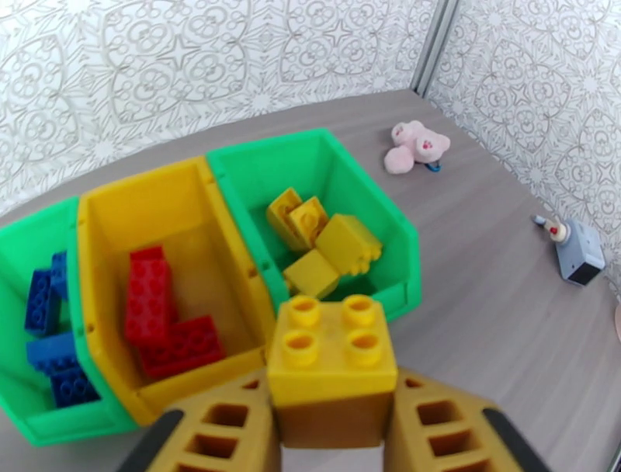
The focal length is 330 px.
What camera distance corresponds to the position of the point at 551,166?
459 mm

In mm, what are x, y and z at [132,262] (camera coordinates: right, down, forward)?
(-149, 28, 215)

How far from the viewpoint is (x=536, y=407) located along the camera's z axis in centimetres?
22.9

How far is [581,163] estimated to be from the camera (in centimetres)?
40.4

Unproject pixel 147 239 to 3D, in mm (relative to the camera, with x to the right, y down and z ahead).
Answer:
(-170, 14, 273)

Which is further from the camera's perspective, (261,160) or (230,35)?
(230,35)

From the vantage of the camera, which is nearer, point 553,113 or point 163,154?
point 163,154

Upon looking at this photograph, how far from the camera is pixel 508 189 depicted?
440mm

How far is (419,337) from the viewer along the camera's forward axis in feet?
0.885

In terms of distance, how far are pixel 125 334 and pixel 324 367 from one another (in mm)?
179

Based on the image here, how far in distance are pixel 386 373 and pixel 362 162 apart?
1.179 feet

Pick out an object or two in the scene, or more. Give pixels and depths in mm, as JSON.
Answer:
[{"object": "yellow bin", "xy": [156, 201], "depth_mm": 252}, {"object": "square yellow four-stud brick", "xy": [333, 356], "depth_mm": 74}]

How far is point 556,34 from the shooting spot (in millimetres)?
346

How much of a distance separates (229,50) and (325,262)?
0.305 m

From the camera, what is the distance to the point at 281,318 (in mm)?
88

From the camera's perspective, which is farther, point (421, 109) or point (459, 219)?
point (421, 109)

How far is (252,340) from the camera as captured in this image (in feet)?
0.789

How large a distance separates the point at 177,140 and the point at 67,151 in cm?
16.4
